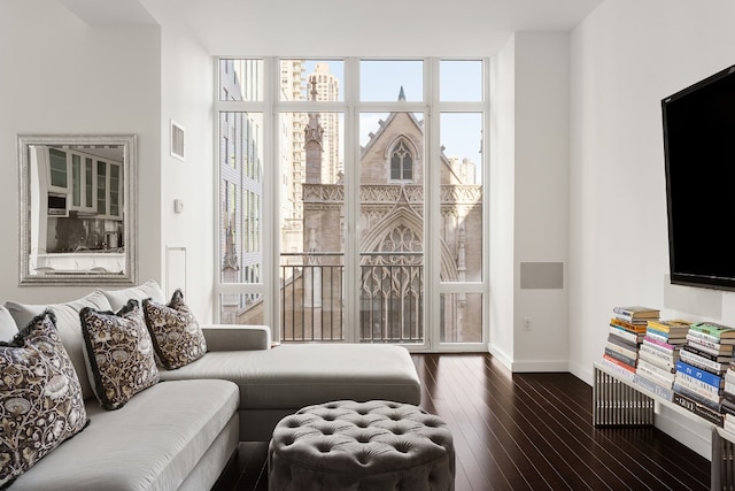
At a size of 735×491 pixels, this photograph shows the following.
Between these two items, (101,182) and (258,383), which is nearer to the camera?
(258,383)

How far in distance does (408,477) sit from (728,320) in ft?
6.38

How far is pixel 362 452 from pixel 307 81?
15.2ft

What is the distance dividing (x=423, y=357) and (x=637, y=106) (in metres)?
3.04

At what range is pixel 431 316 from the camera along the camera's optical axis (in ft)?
18.7

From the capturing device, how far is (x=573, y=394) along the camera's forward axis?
4129mm

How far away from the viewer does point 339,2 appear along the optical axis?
427 centimetres

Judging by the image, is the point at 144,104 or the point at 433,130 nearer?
the point at 144,104

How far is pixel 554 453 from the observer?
296cm

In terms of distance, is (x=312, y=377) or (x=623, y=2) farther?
(x=623, y=2)

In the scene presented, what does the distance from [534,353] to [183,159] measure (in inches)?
140

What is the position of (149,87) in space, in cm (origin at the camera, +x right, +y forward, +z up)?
(-166, 411, 120)

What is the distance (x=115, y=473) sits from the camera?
159 cm

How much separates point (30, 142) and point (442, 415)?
11.9ft

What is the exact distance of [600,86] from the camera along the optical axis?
4203mm

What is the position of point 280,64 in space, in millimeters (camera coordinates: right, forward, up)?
(-921, 5730, 1916)

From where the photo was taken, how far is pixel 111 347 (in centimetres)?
232

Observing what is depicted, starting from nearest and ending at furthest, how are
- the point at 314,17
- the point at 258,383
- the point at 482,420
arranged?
the point at 258,383 → the point at 482,420 → the point at 314,17

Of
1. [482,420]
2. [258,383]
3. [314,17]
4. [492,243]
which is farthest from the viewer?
[492,243]

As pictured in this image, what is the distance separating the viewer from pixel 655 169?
3.36 m

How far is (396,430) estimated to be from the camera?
2.11 meters

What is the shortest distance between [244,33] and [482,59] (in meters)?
2.47

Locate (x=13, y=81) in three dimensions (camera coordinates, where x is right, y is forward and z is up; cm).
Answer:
(-269, 410, 125)
